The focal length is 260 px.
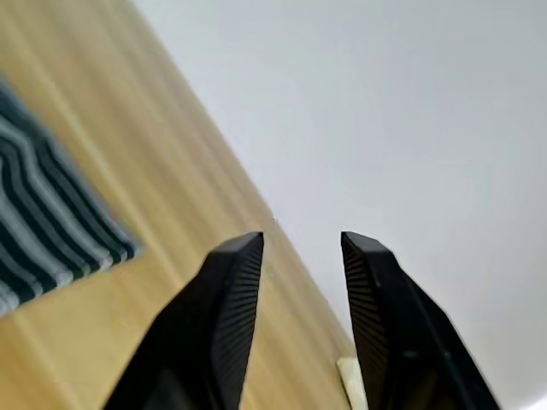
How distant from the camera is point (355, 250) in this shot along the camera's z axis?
0.08 metres

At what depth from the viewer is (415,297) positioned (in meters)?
0.06

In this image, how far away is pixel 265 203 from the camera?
0.59 m

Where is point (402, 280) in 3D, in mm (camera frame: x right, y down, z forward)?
(31, 16, 65)

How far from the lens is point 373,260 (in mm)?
70

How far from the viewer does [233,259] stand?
0.07m

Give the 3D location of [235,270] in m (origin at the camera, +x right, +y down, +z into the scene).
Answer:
(-0.011, 0.014, 0.068)

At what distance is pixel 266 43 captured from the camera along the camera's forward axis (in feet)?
1.59

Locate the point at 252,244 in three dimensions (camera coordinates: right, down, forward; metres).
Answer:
(-0.008, 0.008, 0.083)

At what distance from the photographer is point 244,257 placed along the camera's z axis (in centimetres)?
7.4

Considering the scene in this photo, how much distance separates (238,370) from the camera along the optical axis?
0.227 feet

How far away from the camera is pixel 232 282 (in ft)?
0.22

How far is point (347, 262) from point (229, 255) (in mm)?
40

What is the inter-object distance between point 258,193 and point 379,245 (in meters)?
0.51
